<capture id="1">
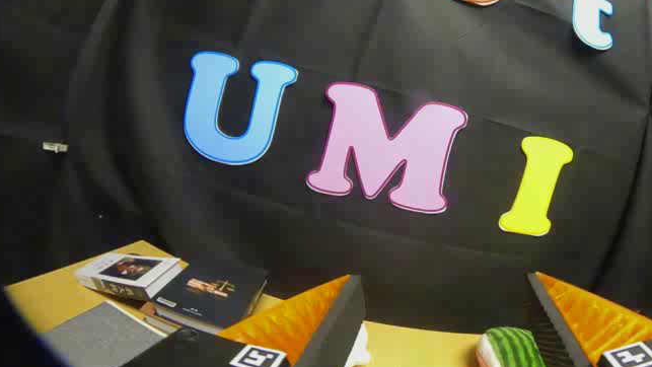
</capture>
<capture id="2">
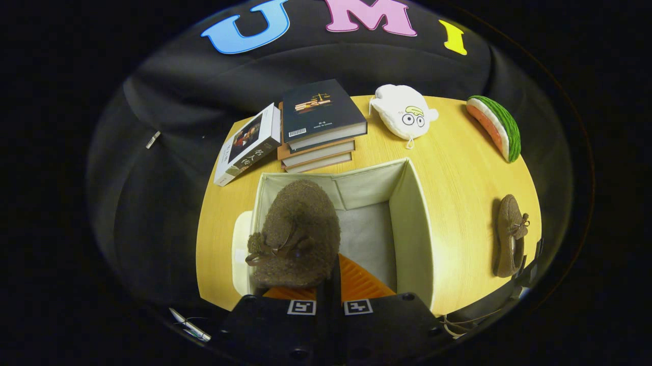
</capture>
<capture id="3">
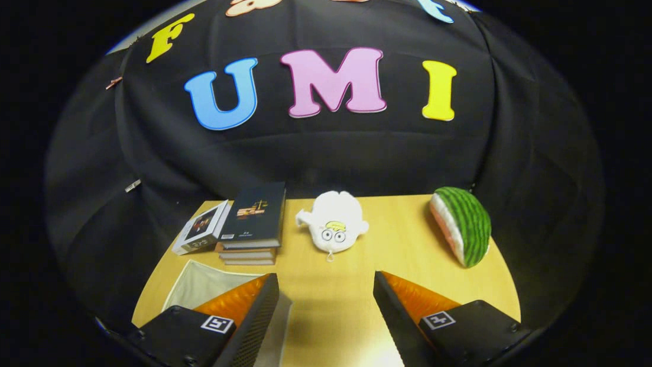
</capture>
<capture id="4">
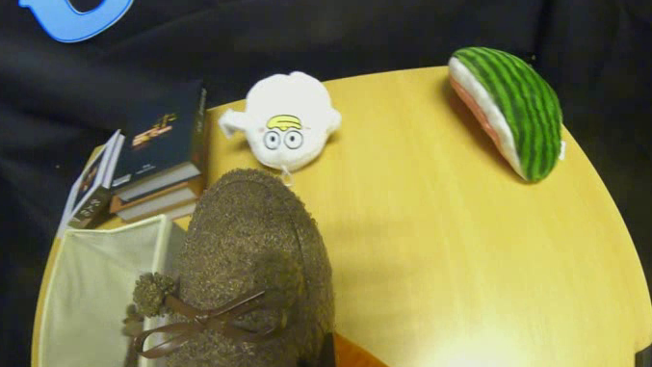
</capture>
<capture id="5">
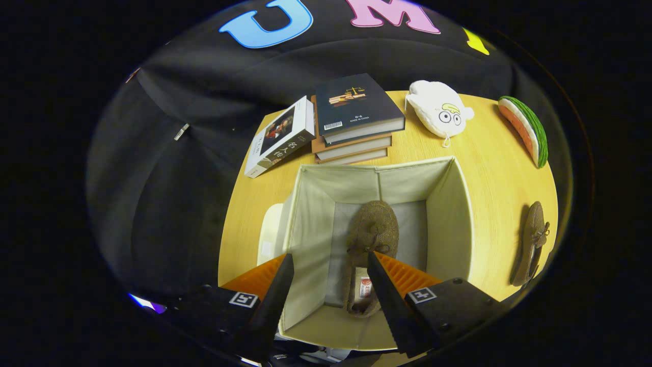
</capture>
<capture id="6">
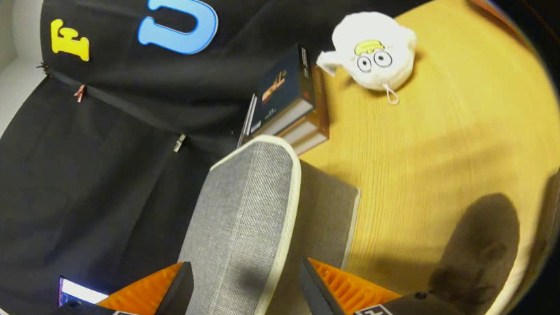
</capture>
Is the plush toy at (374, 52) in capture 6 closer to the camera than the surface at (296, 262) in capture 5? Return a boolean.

False

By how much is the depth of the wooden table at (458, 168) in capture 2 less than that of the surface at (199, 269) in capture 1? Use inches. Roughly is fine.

13

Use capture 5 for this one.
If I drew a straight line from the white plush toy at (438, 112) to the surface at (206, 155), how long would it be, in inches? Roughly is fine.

40

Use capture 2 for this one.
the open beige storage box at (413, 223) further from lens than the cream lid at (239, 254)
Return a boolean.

False

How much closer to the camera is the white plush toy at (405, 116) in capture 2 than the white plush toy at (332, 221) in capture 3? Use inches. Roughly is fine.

6

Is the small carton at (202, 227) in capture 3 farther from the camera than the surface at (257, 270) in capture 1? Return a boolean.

False

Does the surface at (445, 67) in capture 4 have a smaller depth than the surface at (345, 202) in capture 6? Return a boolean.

False

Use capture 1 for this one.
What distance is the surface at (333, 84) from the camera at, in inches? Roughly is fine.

32

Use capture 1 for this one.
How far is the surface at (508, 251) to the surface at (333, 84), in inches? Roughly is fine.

27

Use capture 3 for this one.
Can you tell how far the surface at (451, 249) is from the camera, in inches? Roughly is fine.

17

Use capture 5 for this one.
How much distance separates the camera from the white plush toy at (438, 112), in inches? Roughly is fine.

11

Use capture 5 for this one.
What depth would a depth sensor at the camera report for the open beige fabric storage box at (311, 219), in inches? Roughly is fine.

9

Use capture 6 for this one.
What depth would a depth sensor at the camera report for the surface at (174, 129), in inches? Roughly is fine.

46

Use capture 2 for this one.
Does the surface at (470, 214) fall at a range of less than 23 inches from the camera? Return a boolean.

True

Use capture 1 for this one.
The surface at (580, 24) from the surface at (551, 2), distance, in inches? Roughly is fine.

5

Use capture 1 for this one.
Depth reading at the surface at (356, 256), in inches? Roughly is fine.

34

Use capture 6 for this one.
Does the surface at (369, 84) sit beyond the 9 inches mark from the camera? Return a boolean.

True

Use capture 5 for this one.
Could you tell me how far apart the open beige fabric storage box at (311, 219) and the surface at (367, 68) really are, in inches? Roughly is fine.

25

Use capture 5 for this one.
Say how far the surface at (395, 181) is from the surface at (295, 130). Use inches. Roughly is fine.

11

